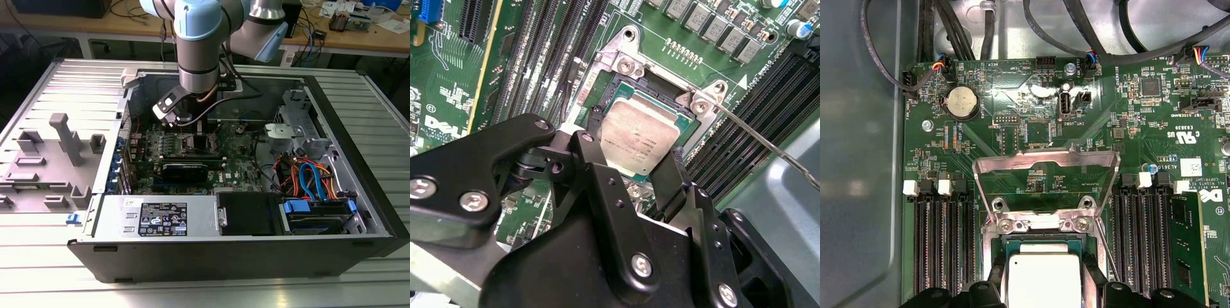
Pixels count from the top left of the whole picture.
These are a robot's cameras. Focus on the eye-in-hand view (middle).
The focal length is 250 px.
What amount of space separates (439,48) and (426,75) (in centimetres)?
1.8

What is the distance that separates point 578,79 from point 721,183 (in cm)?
11.5

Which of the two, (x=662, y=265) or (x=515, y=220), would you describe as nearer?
(x=662, y=265)

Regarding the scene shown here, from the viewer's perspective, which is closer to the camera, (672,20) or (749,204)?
(672,20)

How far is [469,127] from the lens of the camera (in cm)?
11.6

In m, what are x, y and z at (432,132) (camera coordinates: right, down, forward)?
(-0.111, -0.012, 0.154)

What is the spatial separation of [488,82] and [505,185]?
48 millimetres

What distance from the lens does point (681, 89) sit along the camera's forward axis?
5.45 inches

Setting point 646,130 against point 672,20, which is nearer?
point 672,20

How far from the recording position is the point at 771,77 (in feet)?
0.43

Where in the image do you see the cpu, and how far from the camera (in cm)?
(637, 137), 14.5 cm

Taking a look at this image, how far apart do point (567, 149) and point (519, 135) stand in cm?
2.3

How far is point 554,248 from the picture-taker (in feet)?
0.21

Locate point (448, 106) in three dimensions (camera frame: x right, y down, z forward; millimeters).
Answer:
(-96, -26, 145)

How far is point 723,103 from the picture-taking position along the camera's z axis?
0.463 feet

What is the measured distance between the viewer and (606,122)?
14.0 centimetres

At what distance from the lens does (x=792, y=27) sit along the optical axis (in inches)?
4.62

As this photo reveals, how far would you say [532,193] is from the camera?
181 mm
